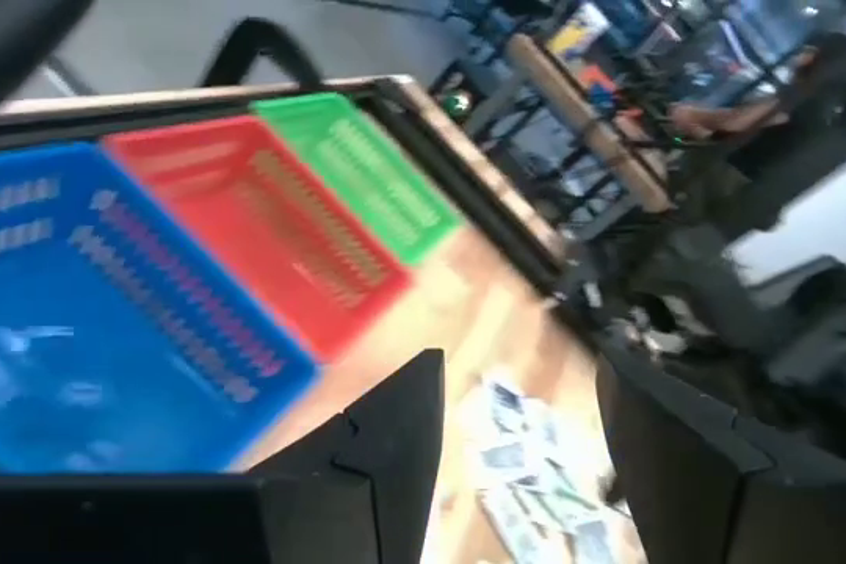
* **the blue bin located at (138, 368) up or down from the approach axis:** Down.
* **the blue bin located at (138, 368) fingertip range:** 218 mm.
